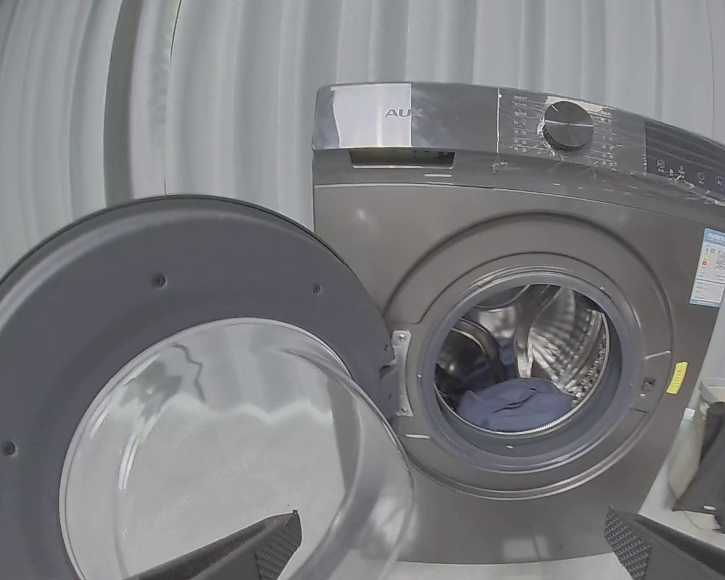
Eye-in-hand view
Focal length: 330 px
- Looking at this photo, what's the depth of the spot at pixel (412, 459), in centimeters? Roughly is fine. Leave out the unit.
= 46
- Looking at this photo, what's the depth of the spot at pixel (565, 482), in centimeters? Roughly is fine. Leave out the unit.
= 41
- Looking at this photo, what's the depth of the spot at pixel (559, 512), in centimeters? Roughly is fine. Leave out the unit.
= 42
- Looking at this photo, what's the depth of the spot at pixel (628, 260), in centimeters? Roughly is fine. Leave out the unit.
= 33
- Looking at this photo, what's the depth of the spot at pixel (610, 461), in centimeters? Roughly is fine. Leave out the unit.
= 38
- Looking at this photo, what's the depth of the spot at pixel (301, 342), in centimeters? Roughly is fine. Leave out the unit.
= 28
